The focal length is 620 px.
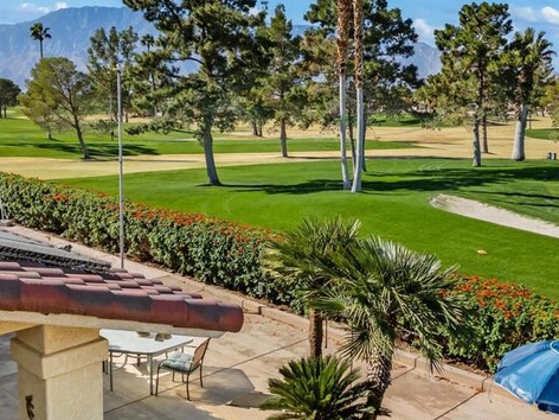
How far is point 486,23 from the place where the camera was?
4338cm

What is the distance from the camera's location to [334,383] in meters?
8.08

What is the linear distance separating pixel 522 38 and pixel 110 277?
45.6 m

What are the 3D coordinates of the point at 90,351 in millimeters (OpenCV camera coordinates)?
(-1392, 1044, 4596)

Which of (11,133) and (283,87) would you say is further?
(11,133)

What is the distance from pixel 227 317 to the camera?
447 cm

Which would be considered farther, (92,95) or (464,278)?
(92,95)

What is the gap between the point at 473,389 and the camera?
10295 mm

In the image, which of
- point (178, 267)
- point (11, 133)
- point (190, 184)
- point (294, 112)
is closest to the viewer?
point (178, 267)

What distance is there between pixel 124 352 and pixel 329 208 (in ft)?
55.7

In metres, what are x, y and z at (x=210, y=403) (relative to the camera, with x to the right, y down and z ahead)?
(-1.09, 3.05, 9.76)

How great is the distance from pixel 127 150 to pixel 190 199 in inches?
1406

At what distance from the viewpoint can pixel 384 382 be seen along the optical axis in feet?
27.1

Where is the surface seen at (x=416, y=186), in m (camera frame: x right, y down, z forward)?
(7.50, -1.27, 33.60)

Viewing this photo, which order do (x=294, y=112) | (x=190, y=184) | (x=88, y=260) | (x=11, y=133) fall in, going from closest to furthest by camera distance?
(x=88, y=260), (x=190, y=184), (x=294, y=112), (x=11, y=133)

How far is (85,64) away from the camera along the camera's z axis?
67491 millimetres

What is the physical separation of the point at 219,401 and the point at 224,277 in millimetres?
5375

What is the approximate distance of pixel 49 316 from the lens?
3.87 meters

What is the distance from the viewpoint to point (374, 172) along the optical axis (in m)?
42.9

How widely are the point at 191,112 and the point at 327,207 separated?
1108cm

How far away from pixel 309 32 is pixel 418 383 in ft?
121

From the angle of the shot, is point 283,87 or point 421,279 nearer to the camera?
point 421,279

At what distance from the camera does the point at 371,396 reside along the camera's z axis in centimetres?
829
